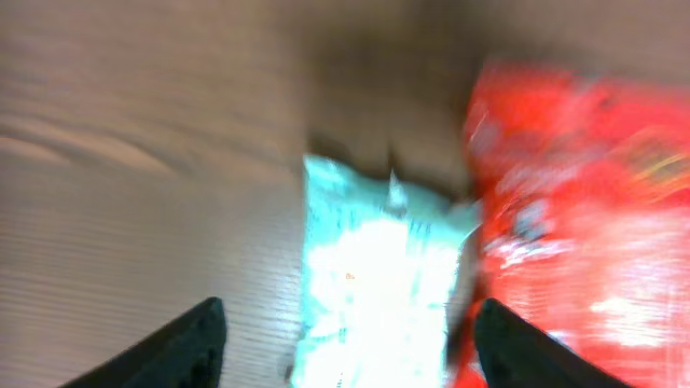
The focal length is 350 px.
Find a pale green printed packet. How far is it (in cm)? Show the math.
Location: (386, 235)
Opposite edges: (303, 271), (454, 280)
Apparent size = √((454 − 303)² + (280 − 271)²) = 151 px
True size ≈ 6.8 cm
Depth = focal length × true size / apparent size = 350 × 6.8 / 151 = 15.8 cm
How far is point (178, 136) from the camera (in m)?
0.18
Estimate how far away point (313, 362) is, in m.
0.17
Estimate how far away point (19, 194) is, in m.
0.19
